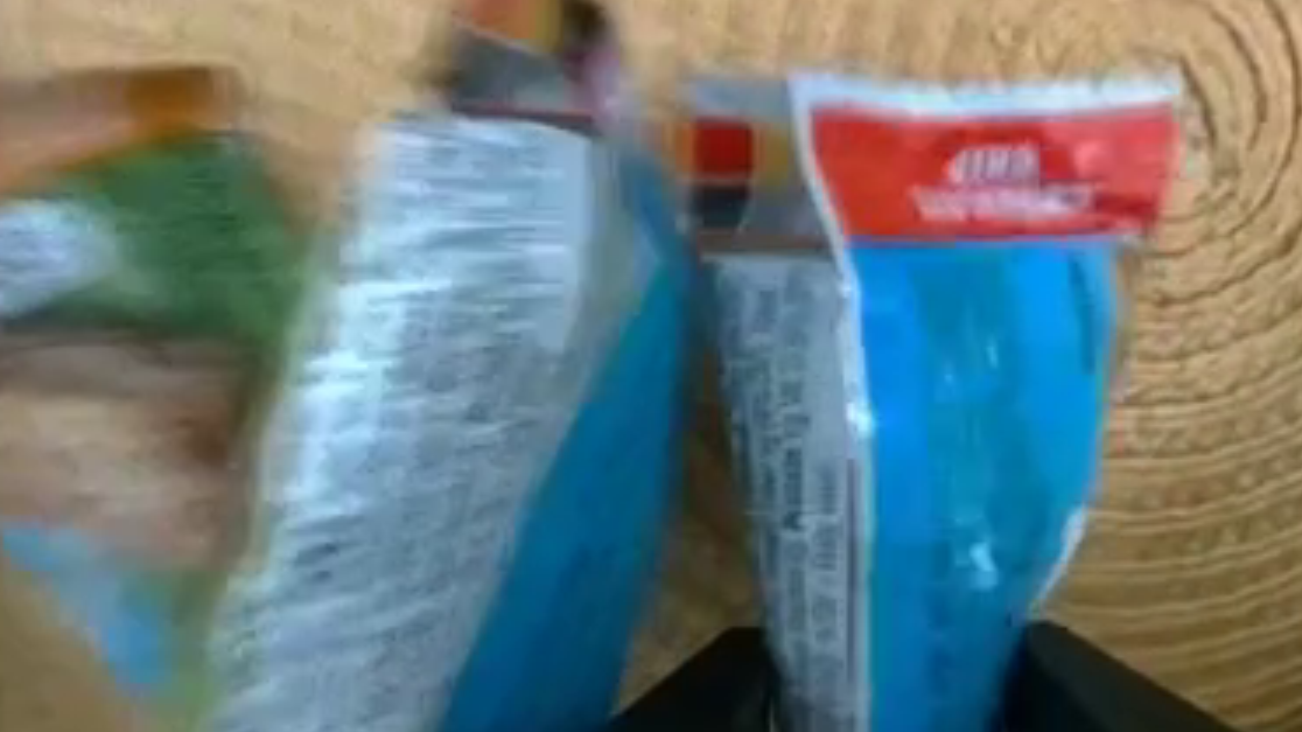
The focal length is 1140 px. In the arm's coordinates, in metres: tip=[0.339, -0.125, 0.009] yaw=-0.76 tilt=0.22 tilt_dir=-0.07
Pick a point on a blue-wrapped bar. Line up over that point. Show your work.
Blue-wrapped bar: pixel (915, 509)
Going straight down, the gripper lands at: (901, 680)
Error right in the picture ≈ -0.002 m
Error up in the picture ≈ 0.020 m
Picture right, in the arm's axes = (cos(yaw), sin(yaw)) = (cos(-0.76), sin(-0.76)) = (0.725, -0.689)
Picture up, in the arm's axes = (-sin(yaw), cos(yaw)) = (0.689, 0.725)
Move = error right × picture right + error up × picture up = -0.002 × (0.725, -0.689) + 0.020 × (0.689, 0.725) = (0.012, 0.016) m
Target = tip + move = (0.339, -0.125) + (0.012, 0.016) = (0.351, -0.109) m
Length of the move = √(0.012² + 0.016²) = 0.02000 m
Already lined up (within 0.02 m)? 0.02000 ≥ 0.02, so no
